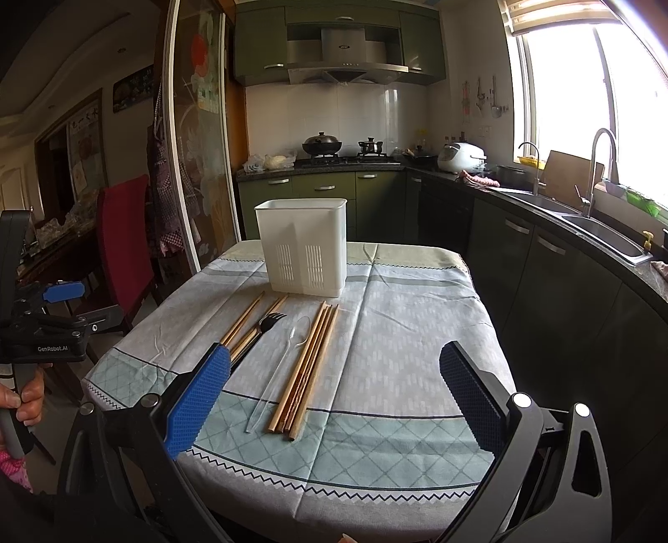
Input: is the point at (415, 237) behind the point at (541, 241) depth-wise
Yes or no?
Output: Yes
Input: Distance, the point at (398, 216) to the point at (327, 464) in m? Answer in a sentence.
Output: As the crow flies, the point at (398, 216) to the point at (327, 464) is 1.948 m.
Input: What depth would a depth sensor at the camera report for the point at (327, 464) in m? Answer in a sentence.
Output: The point at (327, 464) appears at a camera distance of 0.192 m.
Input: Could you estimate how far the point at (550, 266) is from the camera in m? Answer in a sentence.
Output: The point at (550, 266) appears at a camera distance of 0.608 m.
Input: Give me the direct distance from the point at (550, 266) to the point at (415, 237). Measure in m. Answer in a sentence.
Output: The 3D distance between the point at (550, 266) and the point at (415, 237) comes to 1.209 m.
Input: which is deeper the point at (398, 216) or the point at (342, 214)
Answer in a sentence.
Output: Seen from the camera, of the point at (398, 216) and the point at (342, 214) the further one is the point at (398, 216).
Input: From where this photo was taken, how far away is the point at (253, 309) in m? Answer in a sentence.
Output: The point at (253, 309) appears at a camera distance of 0.416 m.
